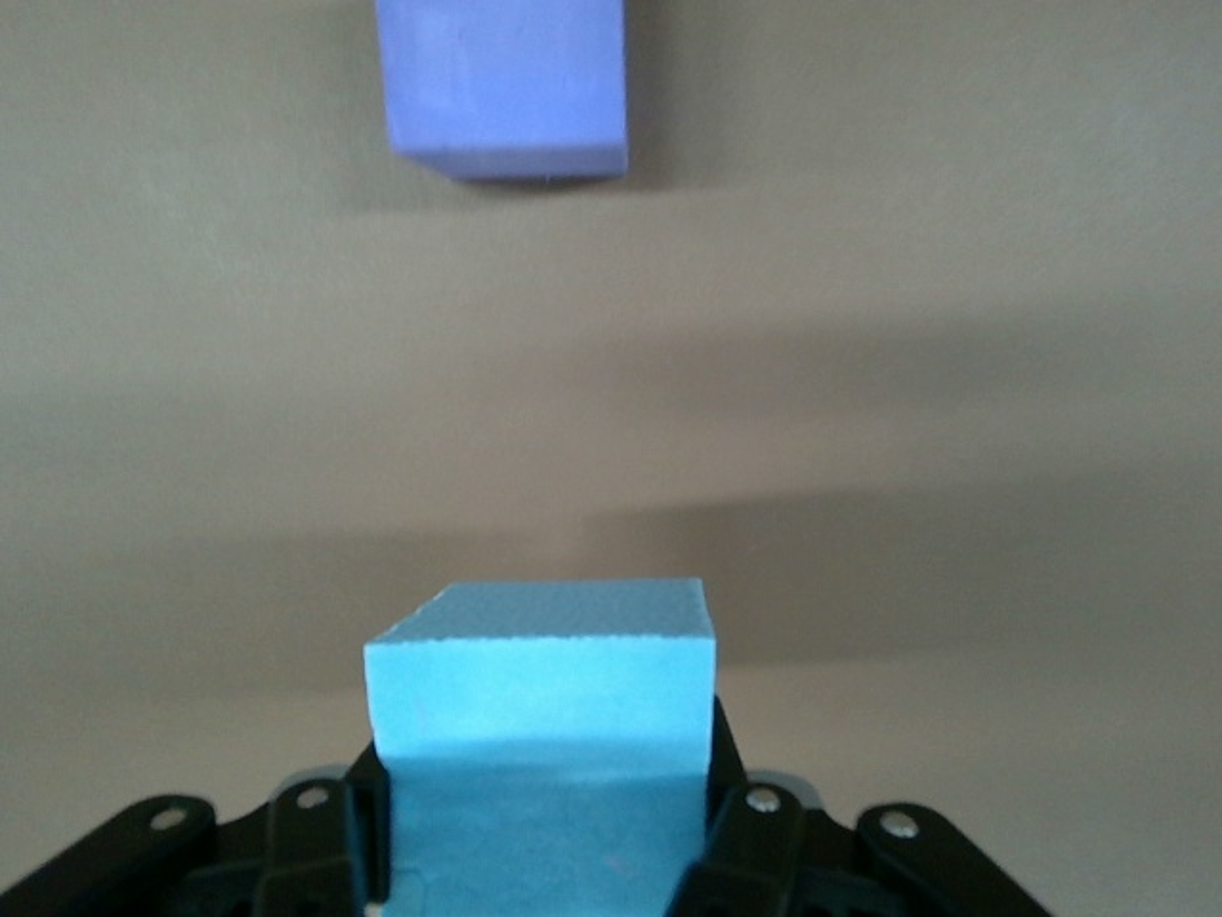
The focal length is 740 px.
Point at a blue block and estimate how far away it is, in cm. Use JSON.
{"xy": [541, 736], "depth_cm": 12.2}
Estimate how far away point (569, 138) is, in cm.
18.8
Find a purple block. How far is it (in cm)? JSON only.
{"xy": [506, 86], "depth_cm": 18.6}
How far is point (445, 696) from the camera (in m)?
0.122
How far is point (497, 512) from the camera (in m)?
0.276
